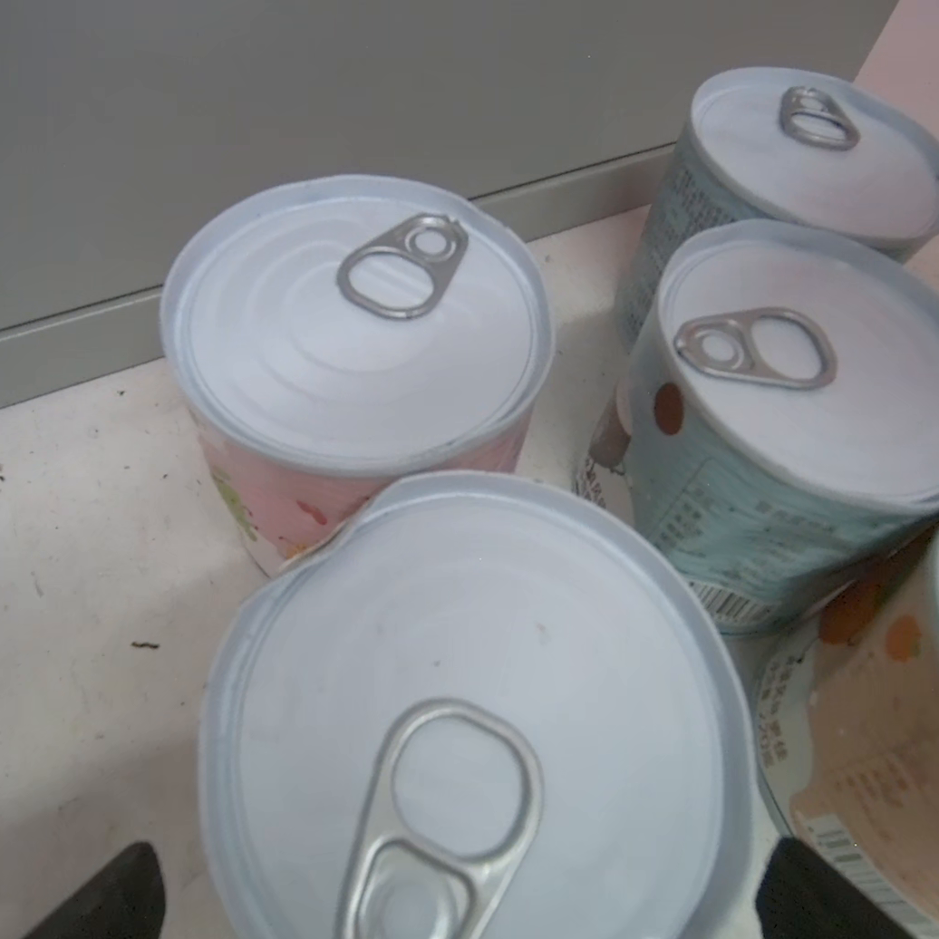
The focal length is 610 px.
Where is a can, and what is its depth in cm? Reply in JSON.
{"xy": [353, 314], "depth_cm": 11.9}
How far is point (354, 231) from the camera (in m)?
0.130
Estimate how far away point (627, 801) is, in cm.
8.1
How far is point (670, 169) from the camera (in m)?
0.178
